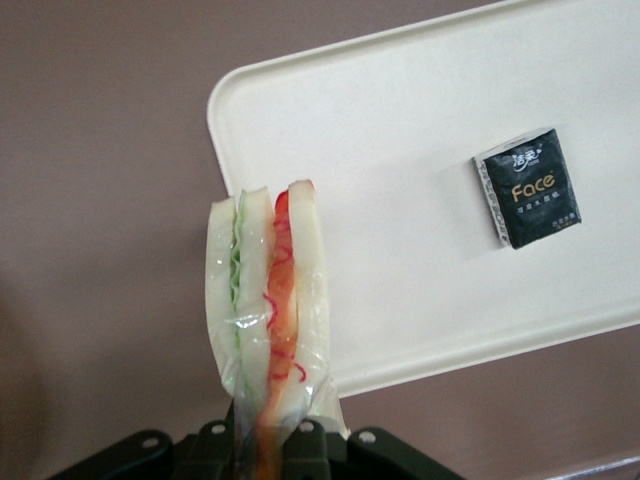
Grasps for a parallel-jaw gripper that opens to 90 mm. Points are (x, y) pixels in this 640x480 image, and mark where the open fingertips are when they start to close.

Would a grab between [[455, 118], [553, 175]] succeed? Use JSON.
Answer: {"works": false, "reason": "finger_hits_object"}

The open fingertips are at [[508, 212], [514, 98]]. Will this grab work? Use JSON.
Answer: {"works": false, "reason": "finger_hits_object"}

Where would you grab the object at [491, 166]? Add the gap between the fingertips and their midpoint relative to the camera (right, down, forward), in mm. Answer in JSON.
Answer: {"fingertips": [[468, 201], [574, 176]], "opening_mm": 84, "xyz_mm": [152, -43, 297]}

